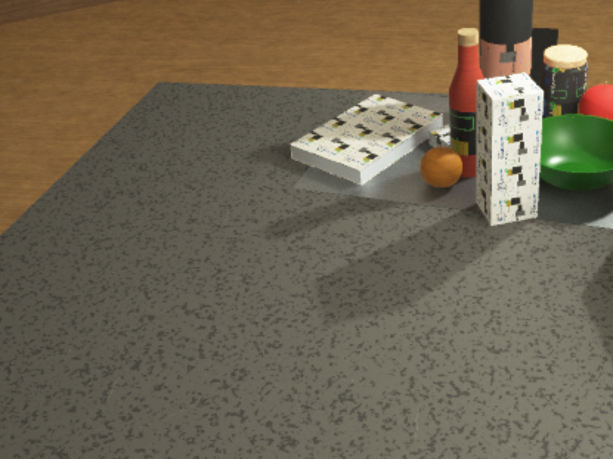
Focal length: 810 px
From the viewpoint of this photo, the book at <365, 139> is 135 centimeters away.
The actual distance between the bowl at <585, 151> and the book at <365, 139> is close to 36 centimeters.
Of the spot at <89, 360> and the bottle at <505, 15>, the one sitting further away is the bottle at <505, 15>.
